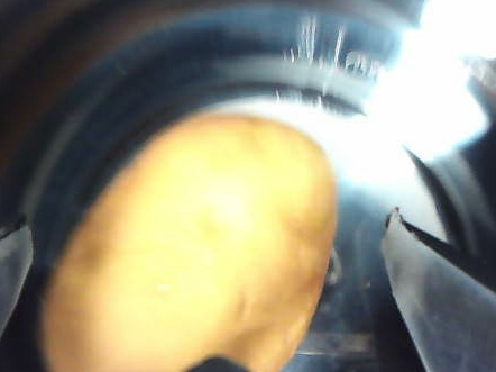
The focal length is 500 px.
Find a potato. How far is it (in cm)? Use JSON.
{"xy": [200, 245], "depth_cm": 10.2}
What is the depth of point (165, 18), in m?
0.162
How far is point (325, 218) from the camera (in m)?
0.112
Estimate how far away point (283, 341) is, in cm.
10.5
